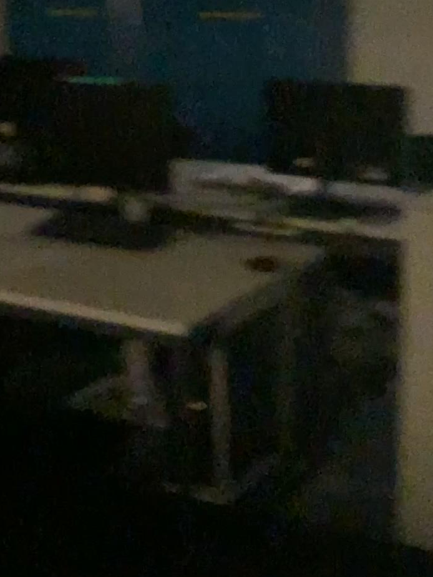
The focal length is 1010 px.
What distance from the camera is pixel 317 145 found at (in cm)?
348

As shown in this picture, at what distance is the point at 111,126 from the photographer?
320cm

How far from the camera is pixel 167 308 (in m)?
2.63

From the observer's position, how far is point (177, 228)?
3.38m

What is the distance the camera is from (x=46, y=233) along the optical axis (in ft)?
10.7

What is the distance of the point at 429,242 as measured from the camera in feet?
8.42

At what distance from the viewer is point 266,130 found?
141 inches

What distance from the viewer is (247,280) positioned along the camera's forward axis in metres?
2.84
